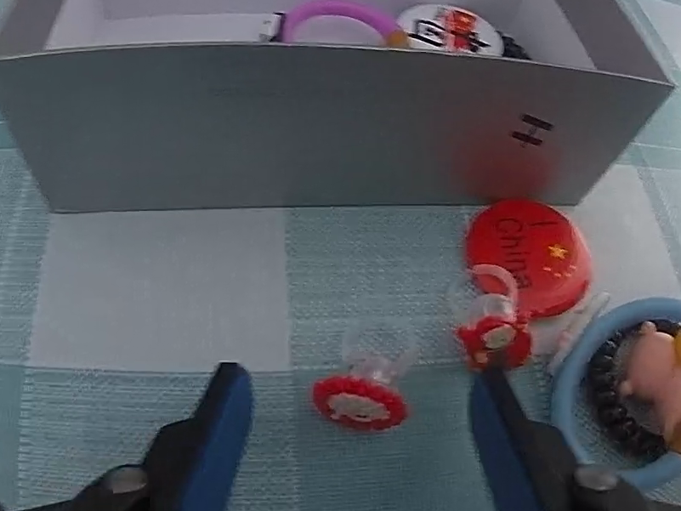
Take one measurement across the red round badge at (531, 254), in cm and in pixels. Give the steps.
Physical size ≈ 4.1 cm
Opposite edges: (482, 210), (580, 298)
Apparent size = √((580 − 482)² + (298 − 210)²) = 132 px
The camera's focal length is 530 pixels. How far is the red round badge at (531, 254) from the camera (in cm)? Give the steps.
Distance = focal length × physical size / apparent size = 530 × 4.1 / 132 = 16.5 cm
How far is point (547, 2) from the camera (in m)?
0.182
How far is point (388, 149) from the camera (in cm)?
13.7
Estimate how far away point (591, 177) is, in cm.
16.2
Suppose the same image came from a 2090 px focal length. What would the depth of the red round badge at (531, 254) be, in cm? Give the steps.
Distance = focal length × physical size / apparent size = 2090 × 4.1 / 132 = 64.9 cm
